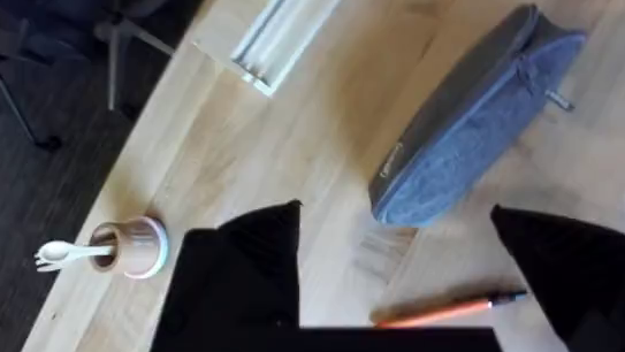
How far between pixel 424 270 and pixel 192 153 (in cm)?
32.0

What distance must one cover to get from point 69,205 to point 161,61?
2.506ft

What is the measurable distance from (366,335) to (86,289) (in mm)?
603

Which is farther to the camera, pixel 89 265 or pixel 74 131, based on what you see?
pixel 74 131

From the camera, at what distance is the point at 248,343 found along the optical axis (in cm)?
9.5

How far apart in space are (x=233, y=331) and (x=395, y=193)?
28.9 cm

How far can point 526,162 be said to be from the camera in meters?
0.411

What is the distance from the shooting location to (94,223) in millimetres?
593

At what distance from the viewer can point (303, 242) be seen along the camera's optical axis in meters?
0.477

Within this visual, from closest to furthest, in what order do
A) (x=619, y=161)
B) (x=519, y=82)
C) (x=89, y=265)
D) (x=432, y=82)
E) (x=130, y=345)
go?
(x=519, y=82) < (x=619, y=161) < (x=432, y=82) < (x=130, y=345) < (x=89, y=265)

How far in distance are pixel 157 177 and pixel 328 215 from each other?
0.248m

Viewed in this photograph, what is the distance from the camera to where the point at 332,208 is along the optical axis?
0.472m

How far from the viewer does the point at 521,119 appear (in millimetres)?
386

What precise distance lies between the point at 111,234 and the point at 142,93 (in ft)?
4.632

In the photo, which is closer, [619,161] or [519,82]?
[519,82]

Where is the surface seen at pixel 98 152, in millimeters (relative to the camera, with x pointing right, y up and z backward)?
(-940, 103, -1815)

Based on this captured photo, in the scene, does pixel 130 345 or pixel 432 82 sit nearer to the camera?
pixel 432 82

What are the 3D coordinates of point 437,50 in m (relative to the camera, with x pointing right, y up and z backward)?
(0.134, 0.135, -0.455)

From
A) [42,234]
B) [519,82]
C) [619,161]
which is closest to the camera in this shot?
[519,82]

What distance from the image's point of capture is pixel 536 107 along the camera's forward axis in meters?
0.390

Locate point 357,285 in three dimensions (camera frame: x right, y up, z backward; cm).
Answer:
(4.8, -11.9, -45.2)

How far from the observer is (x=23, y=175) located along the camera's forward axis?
1.966 meters

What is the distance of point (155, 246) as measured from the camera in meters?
0.527
